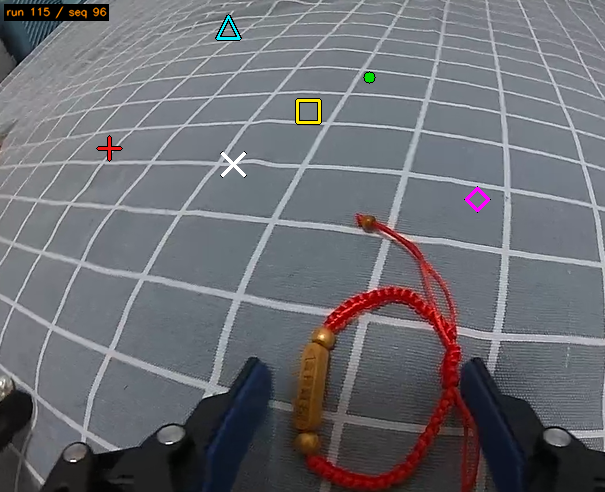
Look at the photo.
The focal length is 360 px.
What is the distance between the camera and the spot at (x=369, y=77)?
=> 223 millimetres
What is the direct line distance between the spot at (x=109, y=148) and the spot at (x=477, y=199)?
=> 241 millimetres
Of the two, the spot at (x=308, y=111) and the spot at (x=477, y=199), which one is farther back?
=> The spot at (x=308, y=111)
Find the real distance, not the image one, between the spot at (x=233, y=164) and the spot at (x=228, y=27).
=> 263 millimetres
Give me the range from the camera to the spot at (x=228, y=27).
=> 342 millimetres
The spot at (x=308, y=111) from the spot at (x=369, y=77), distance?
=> 57 millimetres
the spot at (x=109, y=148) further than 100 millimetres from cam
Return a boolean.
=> True
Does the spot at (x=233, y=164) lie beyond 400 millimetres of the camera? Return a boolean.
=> False
